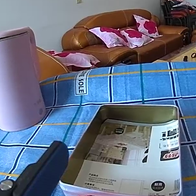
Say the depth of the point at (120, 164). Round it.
30 cm

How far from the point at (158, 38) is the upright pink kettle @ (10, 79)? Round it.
281 cm

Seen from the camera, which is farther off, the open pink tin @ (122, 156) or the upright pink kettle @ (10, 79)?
The upright pink kettle

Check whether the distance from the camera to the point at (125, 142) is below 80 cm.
Yep

